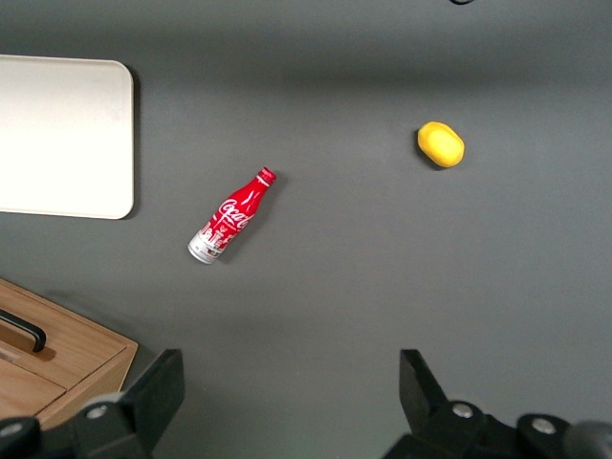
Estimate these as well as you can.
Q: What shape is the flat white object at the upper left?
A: Rectangle with rounded corners
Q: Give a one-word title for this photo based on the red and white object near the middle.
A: Bottle
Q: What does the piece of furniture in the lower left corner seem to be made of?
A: Light brown wood
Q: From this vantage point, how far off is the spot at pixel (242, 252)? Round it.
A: 26 in
